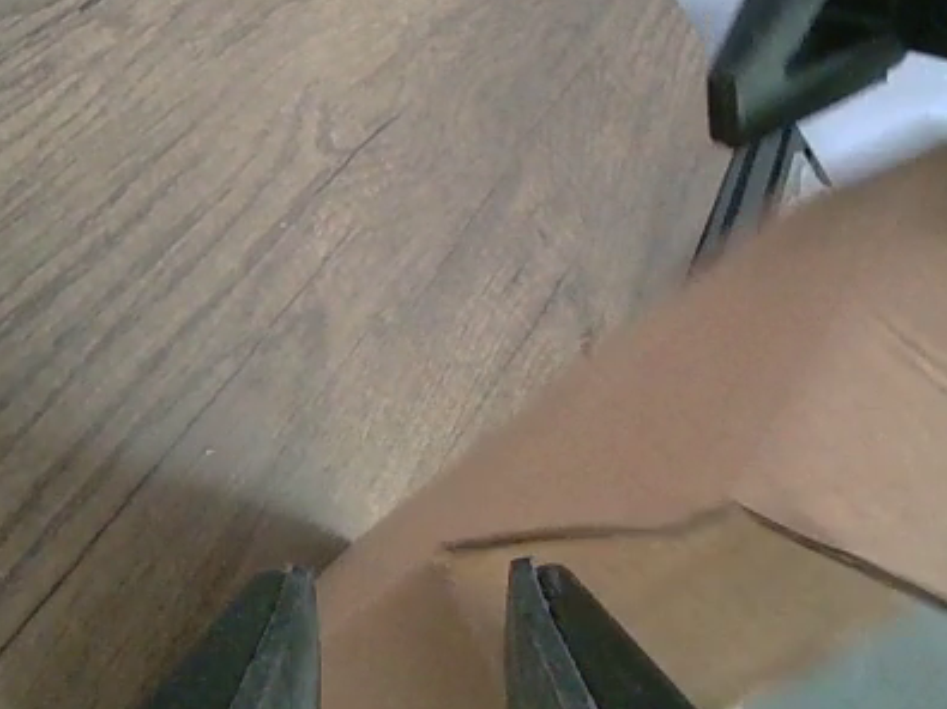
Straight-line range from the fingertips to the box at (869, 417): 64 mm.
